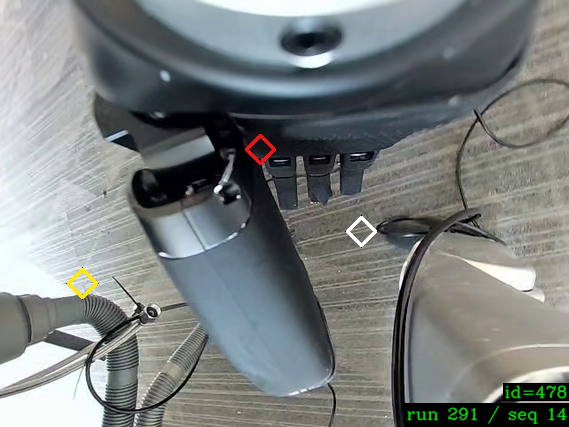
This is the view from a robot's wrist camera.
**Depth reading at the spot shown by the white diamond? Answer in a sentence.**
The depth at the spot shown by the white diamond is 65.9 cm.

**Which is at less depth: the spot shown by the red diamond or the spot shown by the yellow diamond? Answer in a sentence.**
Of the spot shown by the yellow diamond and the spot shown by the red diamond, the one nearer the lens is the spot shown by the red diamond.

